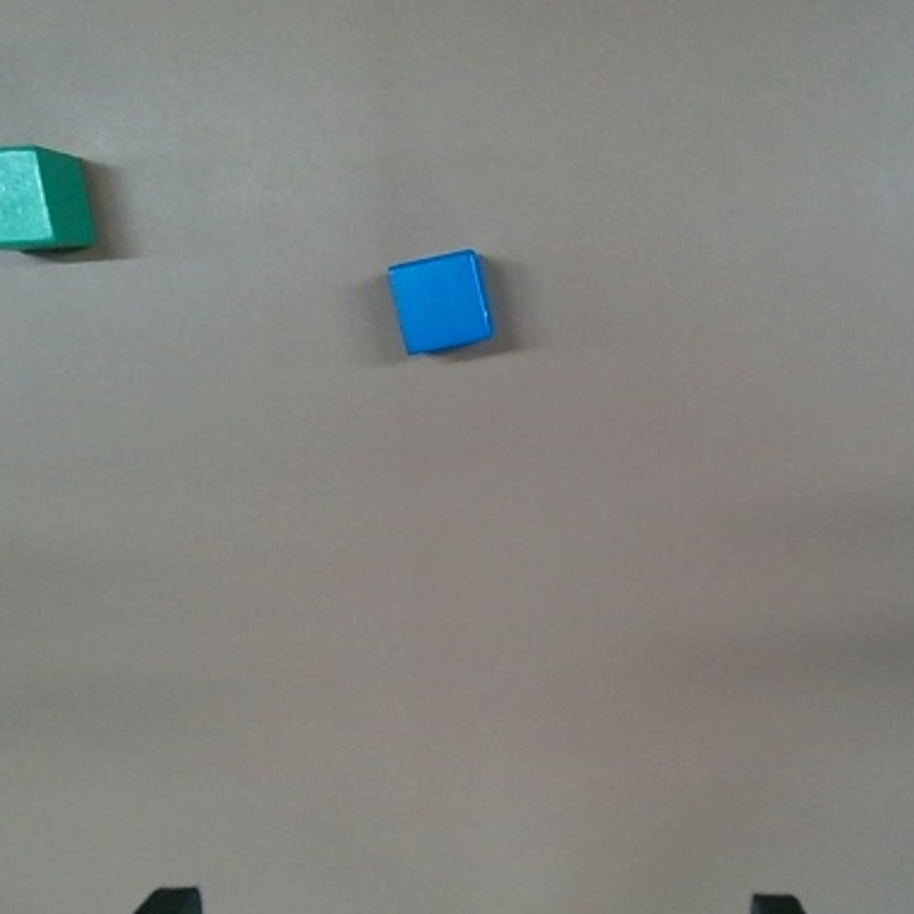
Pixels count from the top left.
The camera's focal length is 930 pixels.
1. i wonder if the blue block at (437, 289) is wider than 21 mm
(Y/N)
Y
